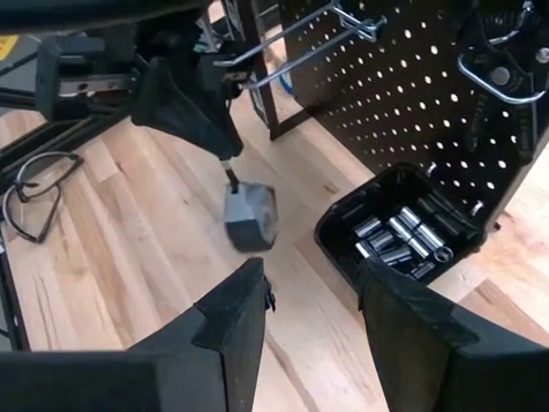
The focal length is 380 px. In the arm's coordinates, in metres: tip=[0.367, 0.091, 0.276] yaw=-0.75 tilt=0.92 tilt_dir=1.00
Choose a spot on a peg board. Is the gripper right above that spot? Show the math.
Peg board: at (385, 91)
Spot straight below the gripper: (362, 381)
Error right in the image ~ 0.051 m
Error up in the image ~ 0.230 m
Image right, in the arm's axes = (cos(yaw), sin(yaw)) = (cos(-0.75), sin(-0.75)) = (0.732, -0.682)
Image up, in the arm's axes = (-sin(yaw), cos(yaw)) = (0.682, 0.732)
Move = error right * image right + error up * image up = 0.051 * (0.732, -0.682) + 0.230 * (0.682, 0.732) = (0.194, 0.134) m
New position = tip + move = (0.367, 0.091) + (0.194, 0.134) = (0.561, 0.225) m
Length of the move = sqrt(0.194**2 + 0.134**2) = 0.236 m
Lined up (within 0.02 m)? 0.236 >= 0.02, so no
